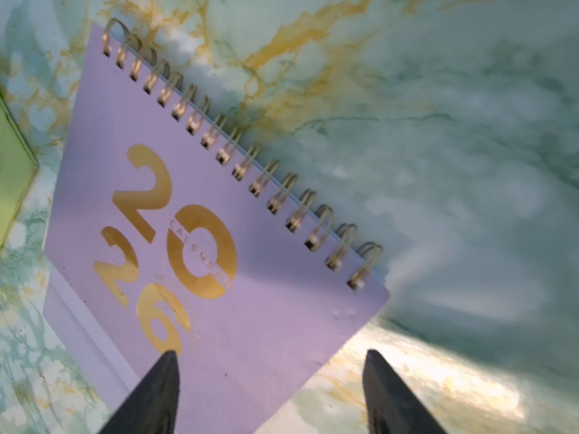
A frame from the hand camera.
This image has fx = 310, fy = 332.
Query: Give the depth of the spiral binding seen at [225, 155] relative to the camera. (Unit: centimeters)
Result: 10.8 cm.
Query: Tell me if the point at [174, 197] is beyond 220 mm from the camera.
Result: No.
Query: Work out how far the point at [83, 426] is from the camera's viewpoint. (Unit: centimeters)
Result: 25.1 cm.
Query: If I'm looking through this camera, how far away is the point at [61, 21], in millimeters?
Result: 141 mm.
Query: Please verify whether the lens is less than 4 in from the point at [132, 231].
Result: No.
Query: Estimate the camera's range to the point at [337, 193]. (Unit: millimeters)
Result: 105 mm.
